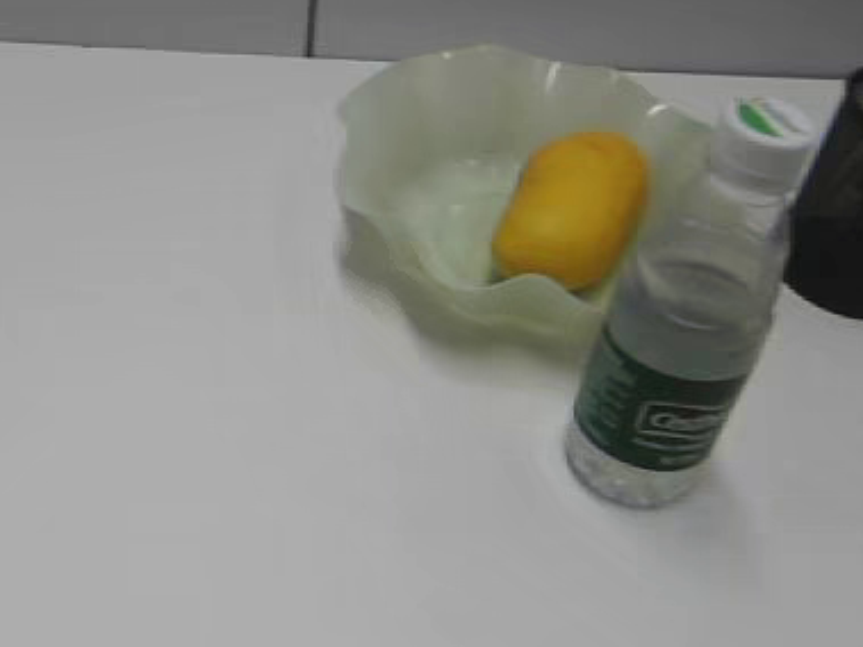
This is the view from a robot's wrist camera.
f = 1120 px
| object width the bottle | 5.8 cm |
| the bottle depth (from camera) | 41.1 cm |
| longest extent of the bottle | 17.0 cm |
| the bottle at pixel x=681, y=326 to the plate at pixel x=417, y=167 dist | 24.3 cm |
